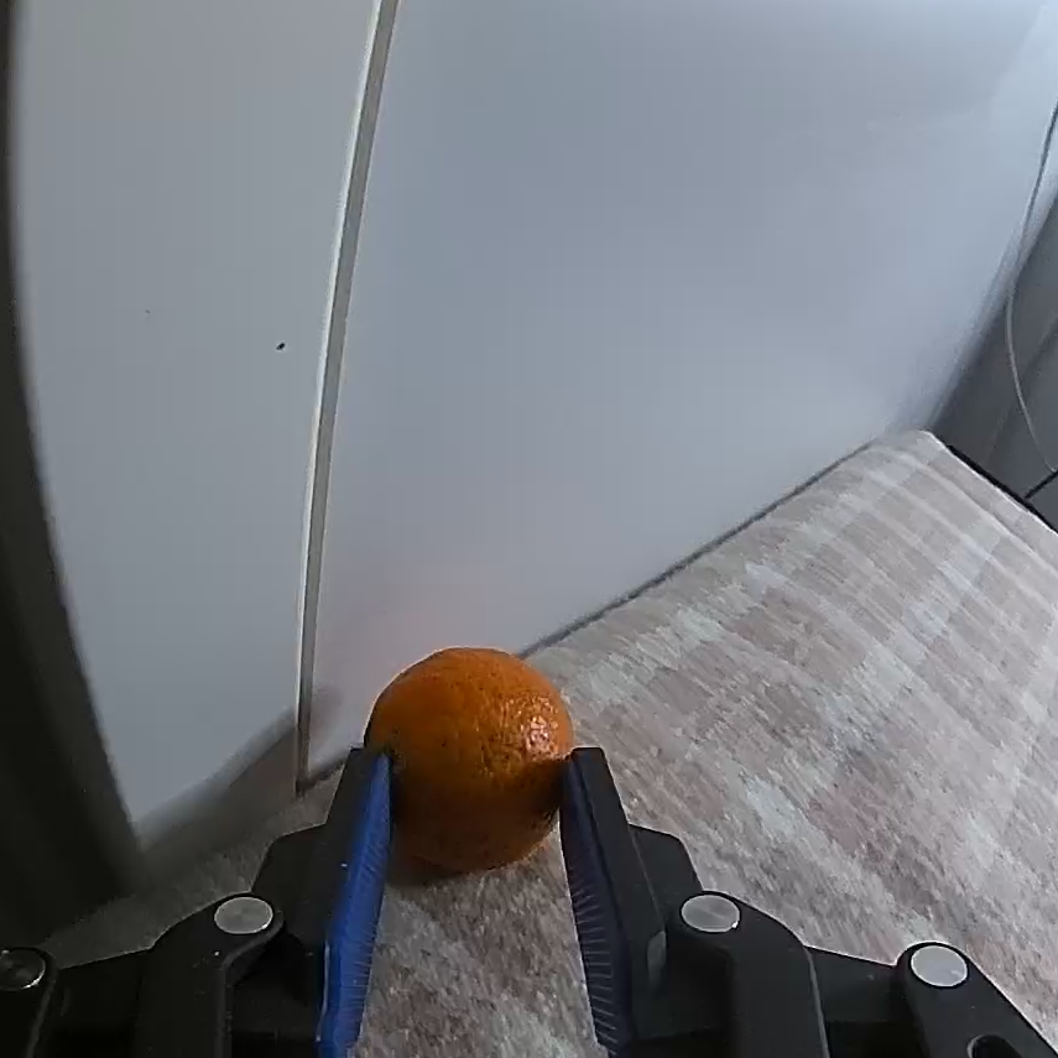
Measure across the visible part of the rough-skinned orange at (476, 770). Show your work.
Real size: about 3.8 cm
Edge pixels: (445, 648), (502, 867)
Size in the image = sqrt((502 - 445)^2 + (867 - 648)^2) = 226 px
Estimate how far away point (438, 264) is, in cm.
9.7
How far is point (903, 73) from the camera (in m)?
0.143
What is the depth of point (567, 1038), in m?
0.109
